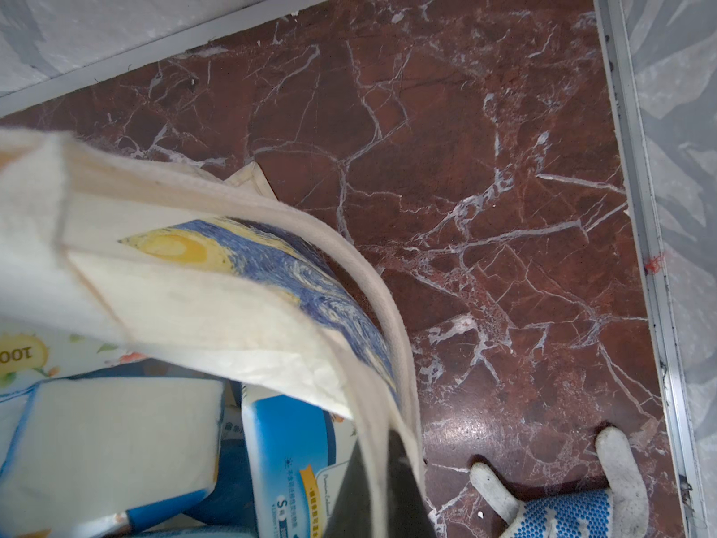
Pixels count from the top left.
- Need depth of the spot at pixel 627,378 from the camera.
- Approximately 290mm.
- How far into the scene is the blue-dotted glove near 570,508, counting from the camera?
- 292mm, roughly.
- What distance is the spot at pixel 502,94 from the camera at?
- 288mm from the camera.
- At what distance from the camera does the spot at pixel 585,112 appear?
- About 278mm from the camera.
- Of the two, the spot at pixel 623,231 and the spot at pixel 226,74, which one is farther back?
- Farther: the spot at pixel 226,74
- The spot at pixel 627,378 from the spot at pixel 502,94, distance?
- ~295mm
- Estimate the distance that separates the blue-dotted glove near 570,508 and the spot at pixel 226,74.
- roughly 548mm
